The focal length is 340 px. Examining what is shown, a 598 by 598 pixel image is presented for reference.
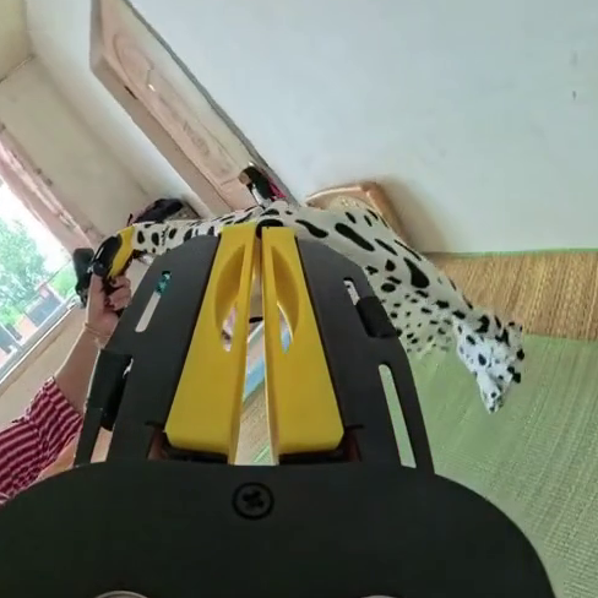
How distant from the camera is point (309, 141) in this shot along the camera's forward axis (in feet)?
3.401

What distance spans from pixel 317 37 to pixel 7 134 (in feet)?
8.560

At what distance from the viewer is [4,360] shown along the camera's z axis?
7.488ft

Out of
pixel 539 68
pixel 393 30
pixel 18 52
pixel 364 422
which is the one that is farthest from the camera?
pixel 18 52

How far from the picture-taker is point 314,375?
76mm

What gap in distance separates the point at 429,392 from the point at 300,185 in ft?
2.905

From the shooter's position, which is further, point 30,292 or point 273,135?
point 30,292

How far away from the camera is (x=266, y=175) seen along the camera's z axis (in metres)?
1.359

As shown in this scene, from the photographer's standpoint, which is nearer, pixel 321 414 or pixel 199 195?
pixel 321 414

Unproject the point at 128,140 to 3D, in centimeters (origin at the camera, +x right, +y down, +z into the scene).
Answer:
(-113.6, -103.5, 193.7)

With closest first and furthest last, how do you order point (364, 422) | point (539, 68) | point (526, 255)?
point (364, 422)
point (539, 68)
point (526, 255)

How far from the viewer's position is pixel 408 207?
1027mm

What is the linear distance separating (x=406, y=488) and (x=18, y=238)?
3.209 m

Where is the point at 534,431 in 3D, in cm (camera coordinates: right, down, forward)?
(42.1, 24.9, 52.6)

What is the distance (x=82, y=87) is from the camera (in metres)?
1.698

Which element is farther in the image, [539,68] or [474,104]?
[474,104]

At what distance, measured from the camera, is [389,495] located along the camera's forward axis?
2.10 inches

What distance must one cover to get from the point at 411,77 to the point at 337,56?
7.70 inches

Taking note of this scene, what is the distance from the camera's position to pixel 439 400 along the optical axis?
0.709m

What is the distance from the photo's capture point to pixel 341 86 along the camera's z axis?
2.559ft

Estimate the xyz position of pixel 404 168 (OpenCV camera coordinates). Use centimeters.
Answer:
(30.6, -35.3, 90.1)

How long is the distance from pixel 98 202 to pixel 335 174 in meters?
2.121
